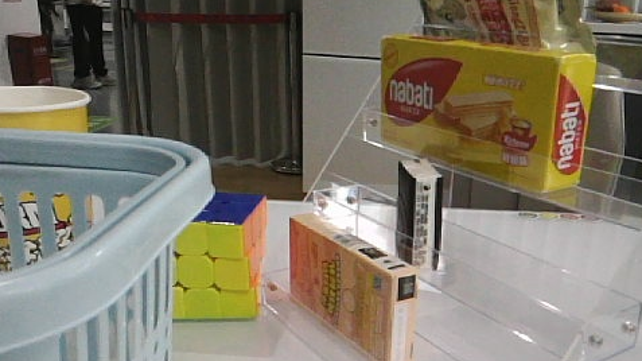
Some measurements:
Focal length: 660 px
In the real world, how wide is the orange box @ (498, 111) (cm)?
Around 9 centimetres.
Estimate how far the orange box @ (498, 111) lies from the basket @ (76, 306) in the physical scene. (in cm)
Around 35 centimetres.
